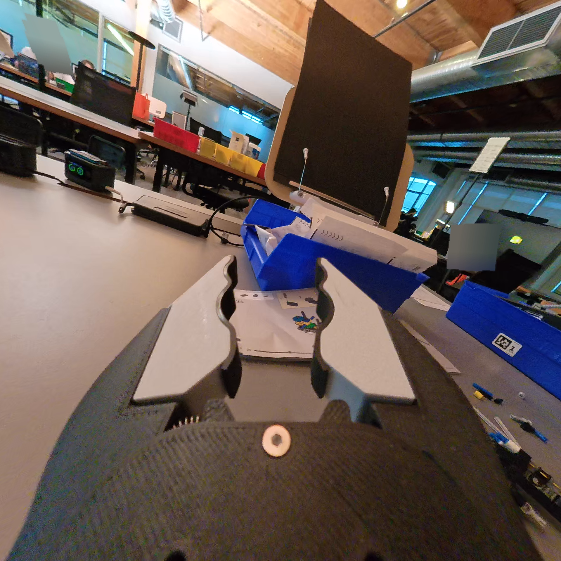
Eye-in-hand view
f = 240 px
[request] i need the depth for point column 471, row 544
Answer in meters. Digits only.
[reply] 0.038
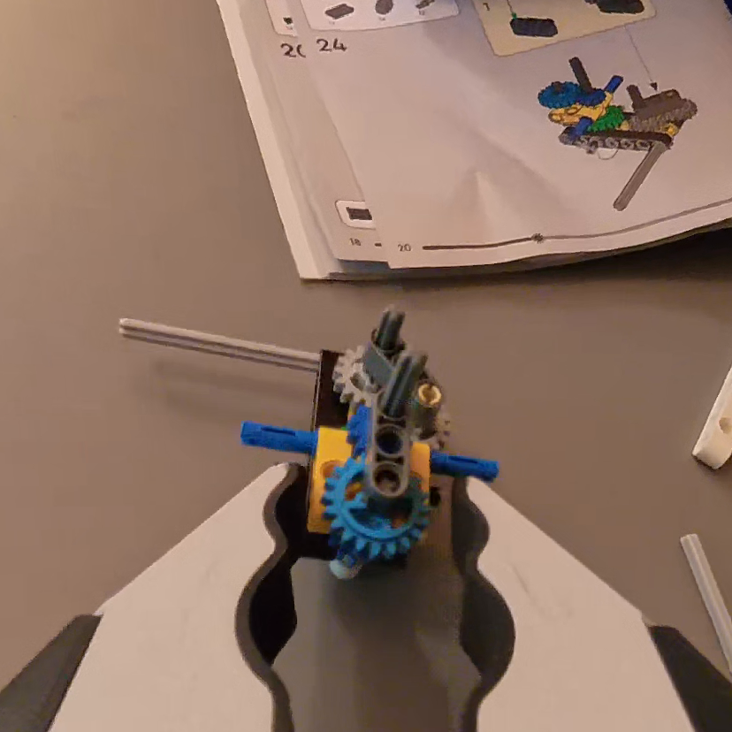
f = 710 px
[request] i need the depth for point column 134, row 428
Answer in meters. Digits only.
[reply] 0.176
